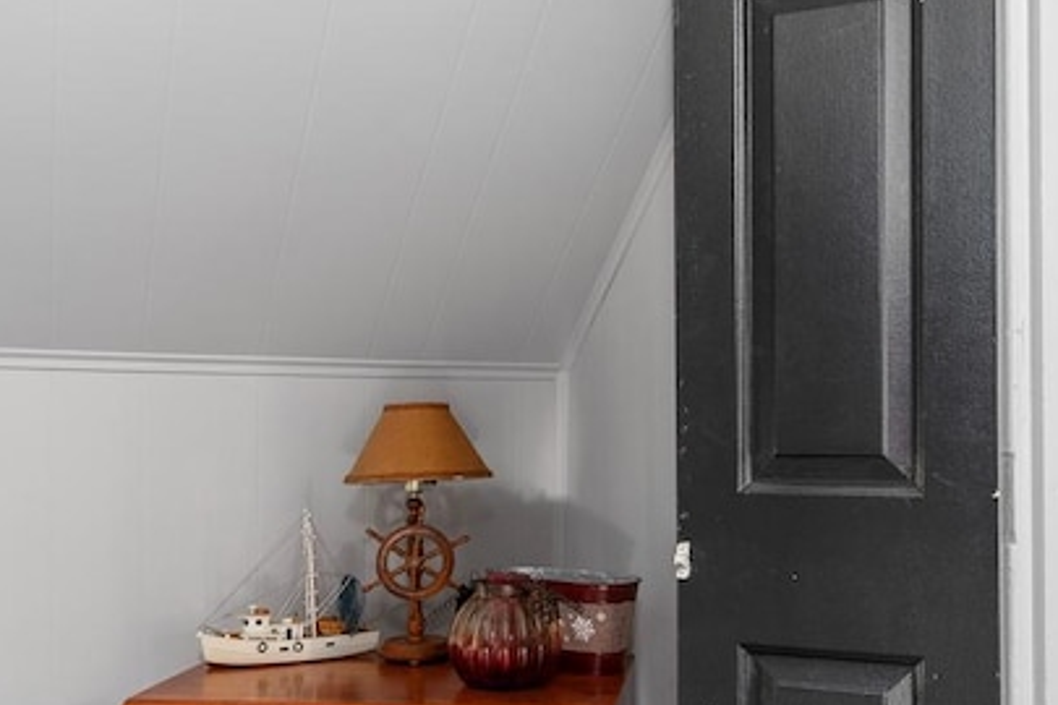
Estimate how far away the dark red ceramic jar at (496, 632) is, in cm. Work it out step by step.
Opposite edges: (502, 572), (502, 691)
Real size ≈ 19.3 cm
Apparent size = 691 − 572 = 119 px
Focal length ≈ 1320 px
Distance from the camera = focal length × real size / apparent size = 1320 × 19.3 / 119 = 214.1 cm
